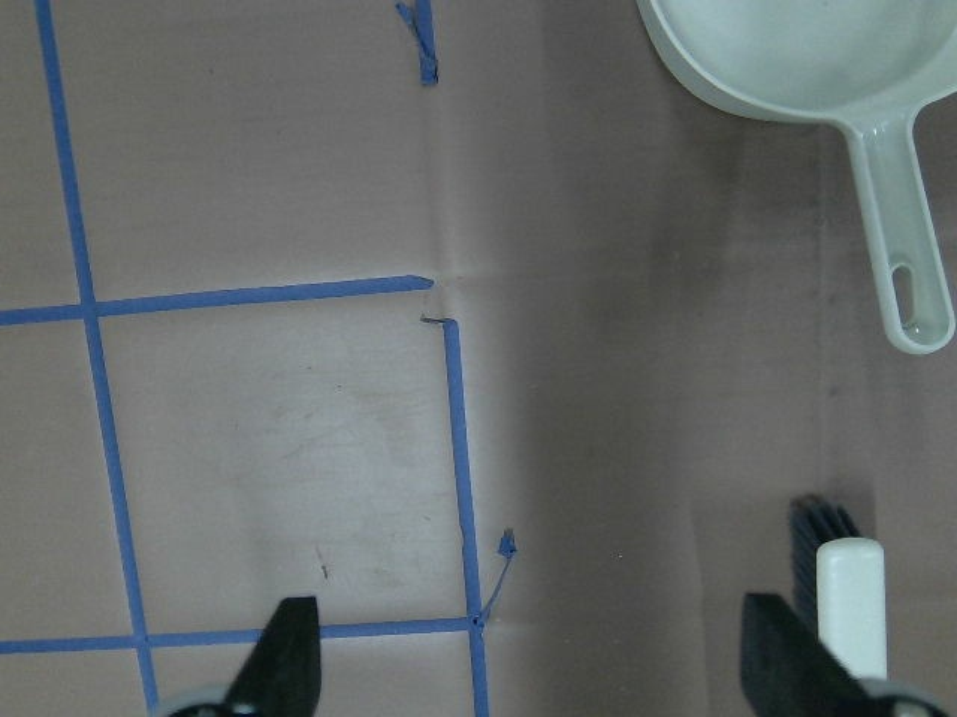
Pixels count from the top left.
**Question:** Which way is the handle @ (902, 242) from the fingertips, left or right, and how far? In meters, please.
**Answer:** 0.207 m to the right

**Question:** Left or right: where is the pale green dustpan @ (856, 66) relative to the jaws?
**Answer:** Right

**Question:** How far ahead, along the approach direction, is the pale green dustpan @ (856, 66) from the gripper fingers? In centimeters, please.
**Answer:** 29.0 cm

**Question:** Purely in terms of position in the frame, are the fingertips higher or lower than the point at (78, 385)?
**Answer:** Lower

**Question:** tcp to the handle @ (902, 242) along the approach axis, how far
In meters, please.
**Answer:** 0.217 m

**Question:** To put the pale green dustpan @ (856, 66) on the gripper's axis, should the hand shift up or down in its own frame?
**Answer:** Up

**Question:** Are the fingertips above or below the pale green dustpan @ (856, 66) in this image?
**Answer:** Below

